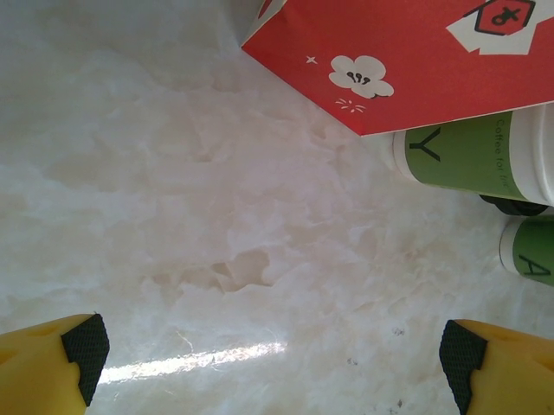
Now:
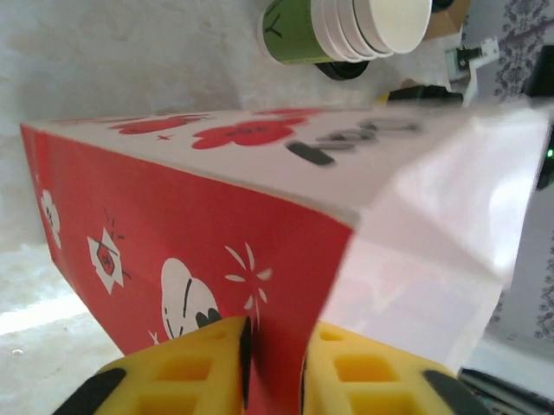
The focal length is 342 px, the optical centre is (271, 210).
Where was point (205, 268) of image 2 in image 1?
moved
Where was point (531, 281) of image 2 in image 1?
out of view
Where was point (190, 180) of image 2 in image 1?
moved
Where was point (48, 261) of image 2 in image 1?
out of view
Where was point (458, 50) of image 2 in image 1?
out of view
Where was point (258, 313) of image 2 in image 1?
moved
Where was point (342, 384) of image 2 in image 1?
on the gripper
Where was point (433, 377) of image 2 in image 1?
on the gripper
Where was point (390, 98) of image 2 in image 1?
out of view
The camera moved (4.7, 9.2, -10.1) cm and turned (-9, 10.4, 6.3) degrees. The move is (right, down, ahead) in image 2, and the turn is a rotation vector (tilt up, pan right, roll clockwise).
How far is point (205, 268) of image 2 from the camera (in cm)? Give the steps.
Same point in image 1: it moved, so can't triangulate
Depth by eye ≈ 9.8 cm
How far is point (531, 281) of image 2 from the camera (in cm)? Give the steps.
Same point in image 1: out of view, so can't triangulate
Depth by eye ≈ 67.5 cm
